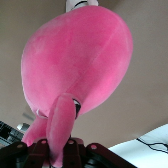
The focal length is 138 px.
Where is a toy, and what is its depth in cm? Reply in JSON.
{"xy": [75, 64], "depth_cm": 14.1}
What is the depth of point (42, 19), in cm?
46.4
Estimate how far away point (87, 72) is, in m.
0.139
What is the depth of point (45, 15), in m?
0.451
